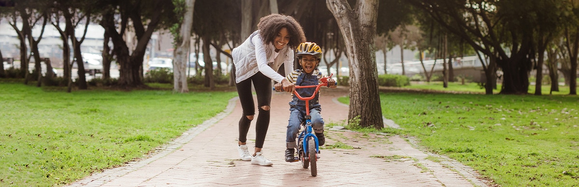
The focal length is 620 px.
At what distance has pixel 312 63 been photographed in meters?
6.00

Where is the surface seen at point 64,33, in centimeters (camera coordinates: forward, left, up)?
(2338, 850, 227)

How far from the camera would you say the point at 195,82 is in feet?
115

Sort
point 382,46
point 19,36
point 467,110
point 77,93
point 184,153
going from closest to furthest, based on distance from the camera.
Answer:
1. point 184,153
2. point 467,110
3. point 77,93
4. point 19,36
5. point 382,46

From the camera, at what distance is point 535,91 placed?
27156mm

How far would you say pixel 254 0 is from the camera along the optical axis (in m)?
23.5

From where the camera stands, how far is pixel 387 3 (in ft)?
86.3

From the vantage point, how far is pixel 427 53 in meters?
66.4

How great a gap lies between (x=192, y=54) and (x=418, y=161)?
65.8 m

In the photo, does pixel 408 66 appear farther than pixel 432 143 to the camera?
Yes

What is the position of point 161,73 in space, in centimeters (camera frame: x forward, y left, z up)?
(3522, 731, 114)

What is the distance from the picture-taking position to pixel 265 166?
6500mm

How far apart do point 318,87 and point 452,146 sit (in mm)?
3258

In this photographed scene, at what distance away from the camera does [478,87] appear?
135ft

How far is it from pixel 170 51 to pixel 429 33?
38899 mm

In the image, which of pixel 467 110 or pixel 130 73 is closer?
pixel 467 110

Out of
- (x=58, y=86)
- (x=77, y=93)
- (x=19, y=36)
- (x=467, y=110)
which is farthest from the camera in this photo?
(x=19, y=36)

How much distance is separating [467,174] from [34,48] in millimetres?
25413

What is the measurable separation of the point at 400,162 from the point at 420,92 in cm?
2169

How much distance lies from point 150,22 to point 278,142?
18.8m

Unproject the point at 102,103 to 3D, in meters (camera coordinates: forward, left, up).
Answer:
(16.64, 5.05, -0.28)

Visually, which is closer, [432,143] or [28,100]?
[432,143]

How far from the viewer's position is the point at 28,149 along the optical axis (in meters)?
7.26
